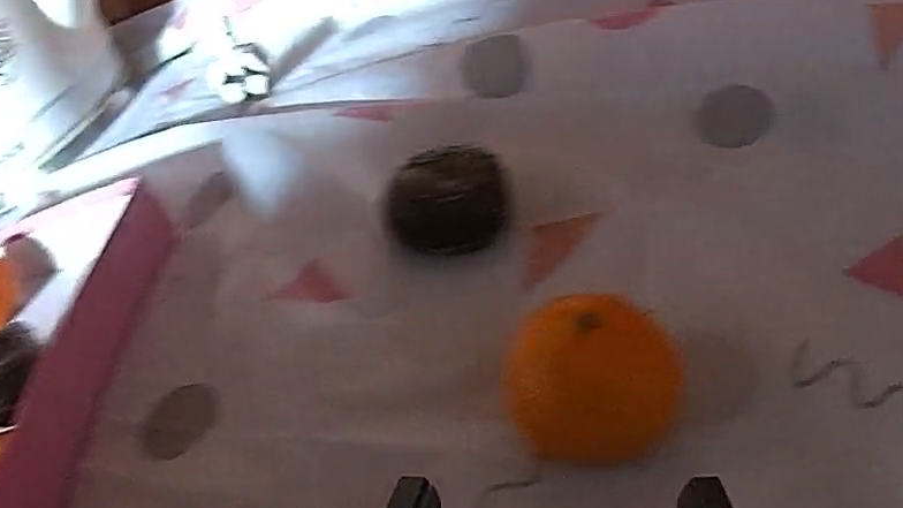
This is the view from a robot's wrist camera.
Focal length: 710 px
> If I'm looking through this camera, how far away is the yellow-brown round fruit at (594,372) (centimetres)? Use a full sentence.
The yellow-brown round fruit at (594,372) is at a depth of 15.1 centimetres.
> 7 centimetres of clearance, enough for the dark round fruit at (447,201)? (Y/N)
Y
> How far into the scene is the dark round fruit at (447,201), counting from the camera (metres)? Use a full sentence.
Relative to the camera, the dark round fruit at (447,201) sits at a depth of 0.214 metres.
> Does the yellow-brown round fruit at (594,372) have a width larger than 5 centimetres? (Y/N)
N
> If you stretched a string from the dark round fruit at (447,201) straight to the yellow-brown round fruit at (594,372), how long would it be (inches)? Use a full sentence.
Measured point to point, the dark round fruit at (447,201) and the yellow-brown round fruit at (594,372) are 3.5 inches apart.
